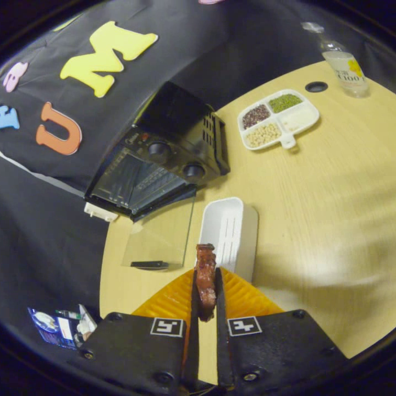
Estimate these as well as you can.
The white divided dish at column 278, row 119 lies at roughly twenty-six centimetres from the camera.
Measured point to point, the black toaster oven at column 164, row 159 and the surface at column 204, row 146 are eight centimetres apart.
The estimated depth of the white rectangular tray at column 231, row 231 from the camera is twenty-five centimetres.
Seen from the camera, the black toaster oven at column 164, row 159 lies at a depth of twenty-six centimetres.
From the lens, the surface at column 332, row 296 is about twelve centimetres away.
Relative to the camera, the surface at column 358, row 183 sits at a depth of fifteen centimetres.
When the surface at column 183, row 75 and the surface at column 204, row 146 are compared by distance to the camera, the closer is the surface at column 204, row 146.
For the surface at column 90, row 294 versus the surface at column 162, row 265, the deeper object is the surface at column 90, row 294.
